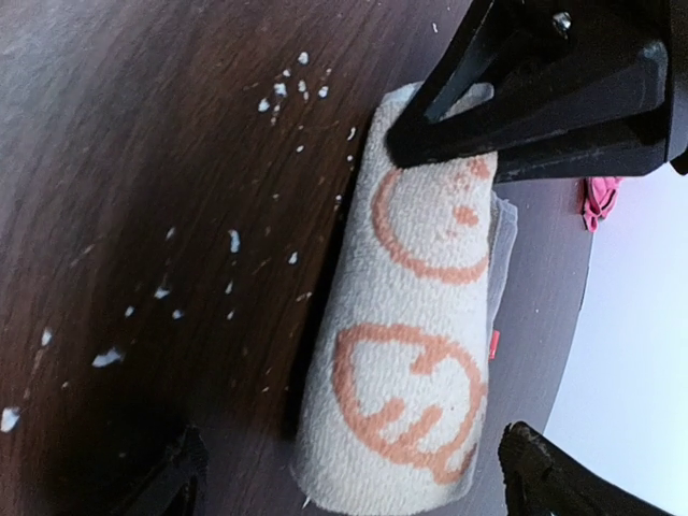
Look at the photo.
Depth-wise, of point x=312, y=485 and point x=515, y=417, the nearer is point x=312, y=485.
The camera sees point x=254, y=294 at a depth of 10.4 cm.
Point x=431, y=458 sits 8.4 cm from the camera.
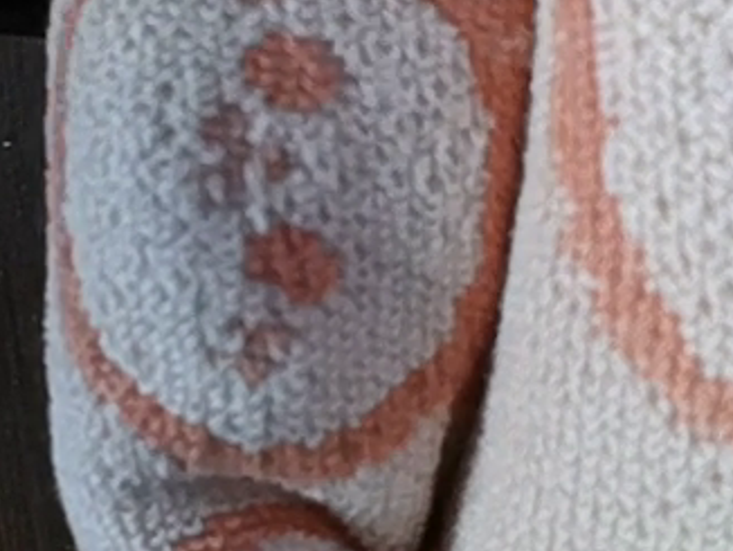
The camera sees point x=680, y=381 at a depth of 4.9 cm.
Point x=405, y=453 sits 5.9 cm from the camera.
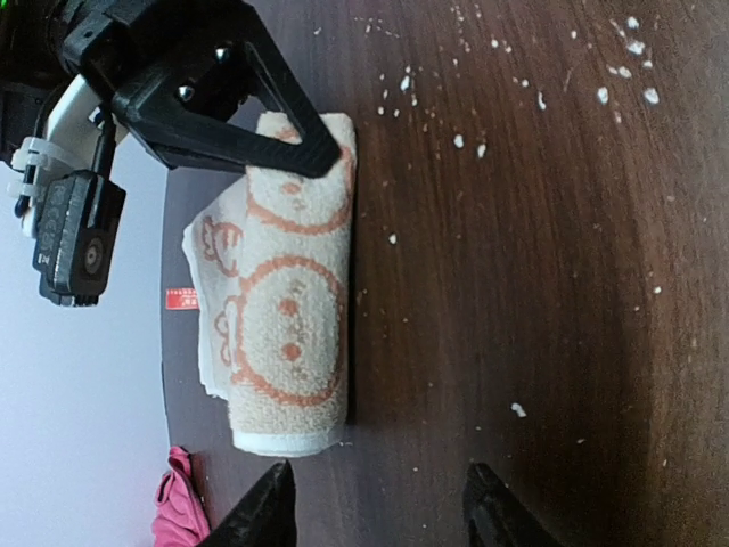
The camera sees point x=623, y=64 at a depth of 7.3 cm.
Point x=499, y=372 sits 10.2 cm from the camera.
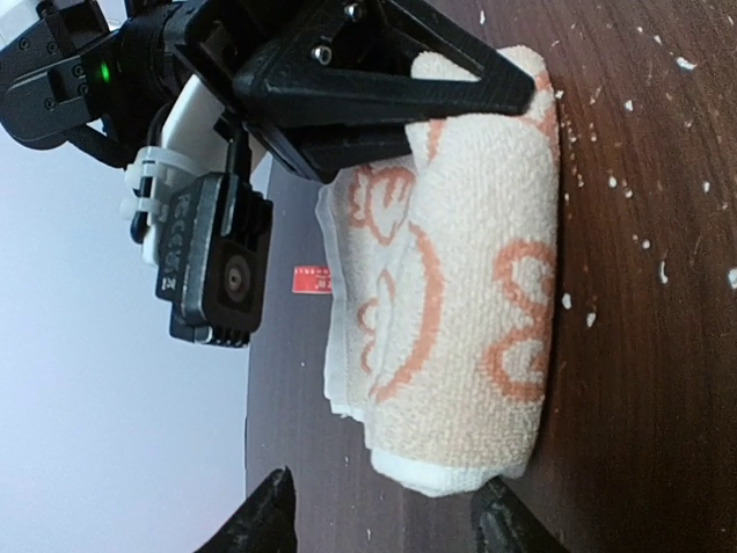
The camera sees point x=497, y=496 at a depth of 7.3 cm.
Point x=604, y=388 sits 8.4 cm from the camera.
